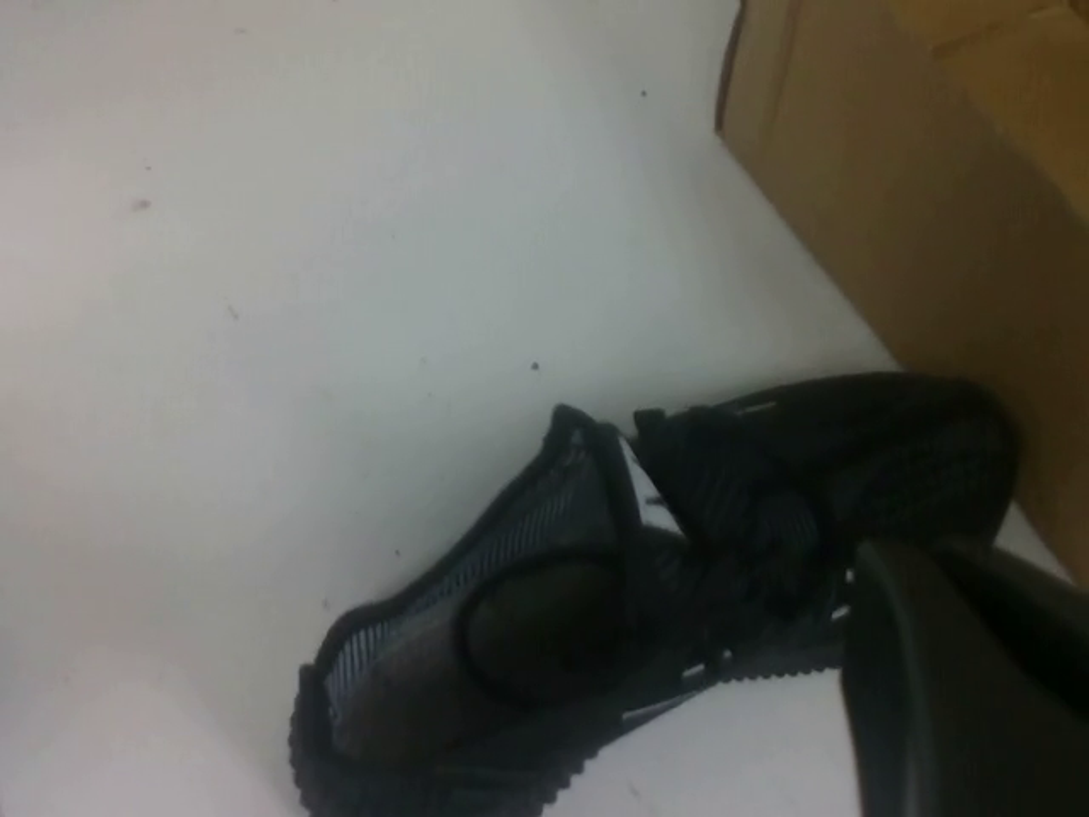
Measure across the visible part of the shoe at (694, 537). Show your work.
Physical size ≈ 26.4 cm
Endpoints: (290, 739), (982, 395)
Apparent size = √((982 − 290)² + (739 − 395)²) = 773 px
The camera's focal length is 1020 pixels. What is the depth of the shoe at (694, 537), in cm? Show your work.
Distance = focal length × physical size ÷ apparent size = 1020 × 26.4 ÷ 773 = 34.8 cm
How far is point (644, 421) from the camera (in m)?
0.373
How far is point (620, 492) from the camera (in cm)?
33.9
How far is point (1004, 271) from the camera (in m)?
0.330
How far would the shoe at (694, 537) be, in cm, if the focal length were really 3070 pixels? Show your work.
Distance = focal length × physical size ÷ apparent size = 3070 × 26.4 ÷ 773 = 104.8 cm
